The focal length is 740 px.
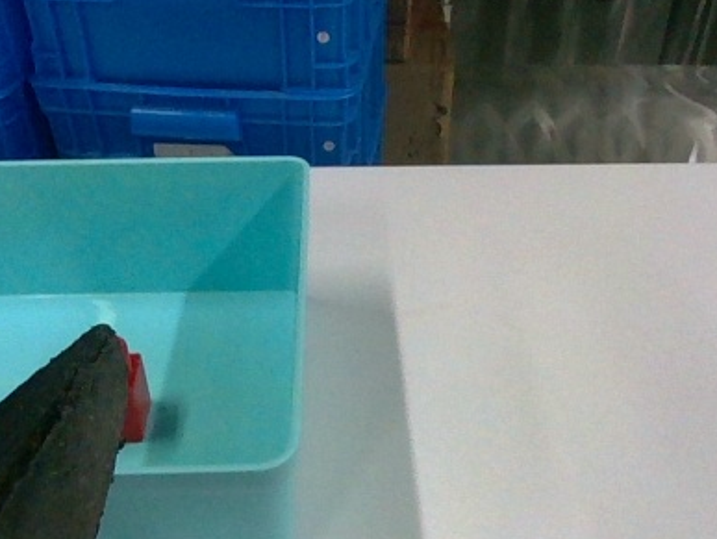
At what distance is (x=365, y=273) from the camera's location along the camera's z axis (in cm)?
53.5

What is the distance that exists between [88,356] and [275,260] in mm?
402

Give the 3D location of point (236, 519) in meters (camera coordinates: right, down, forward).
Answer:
(-0.046, 0.095, 0.287)

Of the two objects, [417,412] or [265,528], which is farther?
[417,412]

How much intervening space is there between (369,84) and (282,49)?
15.9 cm

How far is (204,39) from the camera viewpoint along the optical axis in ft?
2.136

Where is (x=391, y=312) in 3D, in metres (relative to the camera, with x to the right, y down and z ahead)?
(0.021, 0.029, 0.500)

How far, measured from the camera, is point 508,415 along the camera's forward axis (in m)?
0.430

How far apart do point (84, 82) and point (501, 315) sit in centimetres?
44.4

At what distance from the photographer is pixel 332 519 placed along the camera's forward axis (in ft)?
1.224

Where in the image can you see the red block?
(136, 391)

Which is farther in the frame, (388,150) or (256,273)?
(388,150)

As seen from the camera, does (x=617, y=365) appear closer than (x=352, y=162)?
Yes

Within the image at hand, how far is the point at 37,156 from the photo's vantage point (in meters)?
0.737

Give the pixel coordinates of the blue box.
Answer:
[202,513]

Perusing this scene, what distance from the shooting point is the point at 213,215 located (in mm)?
471

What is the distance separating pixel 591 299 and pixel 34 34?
531mm

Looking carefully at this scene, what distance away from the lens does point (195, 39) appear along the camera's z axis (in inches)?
25.66

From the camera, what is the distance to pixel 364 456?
40.4 cm
